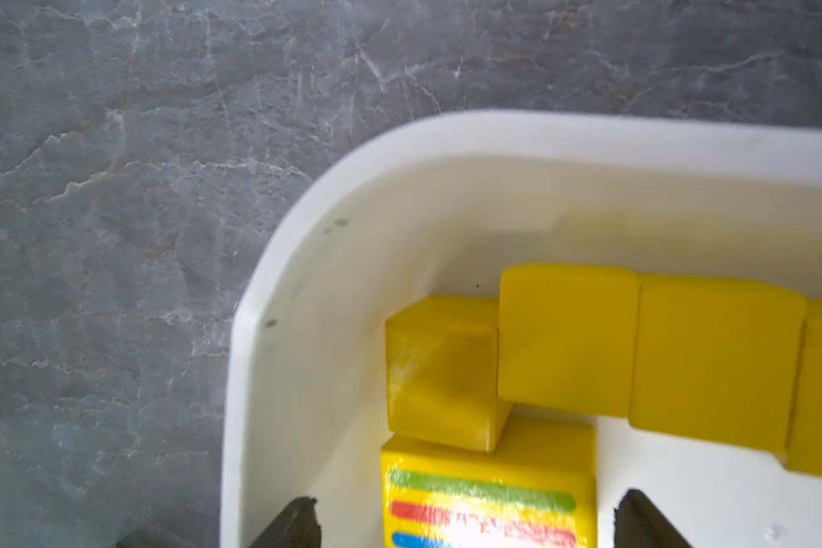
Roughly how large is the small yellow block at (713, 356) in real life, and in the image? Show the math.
True span: about 3.2 cm
Endpoints: (702, 438), (725, 280)
Span in the image = sqrt((725 - 702)^2 + (438 - 280)^2) = 160 px
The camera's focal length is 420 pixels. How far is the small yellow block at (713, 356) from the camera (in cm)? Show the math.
Distance = focal length * true span / span in the image = 420 * 3.2 / 160 = 8.4 cm
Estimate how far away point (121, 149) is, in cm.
17.8
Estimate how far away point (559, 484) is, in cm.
10.0
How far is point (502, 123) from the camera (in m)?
0.062
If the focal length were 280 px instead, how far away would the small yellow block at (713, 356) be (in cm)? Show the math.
Distance = focal length * true span / span in the image = 280 * 3.2 / 160 = 5.6 cm
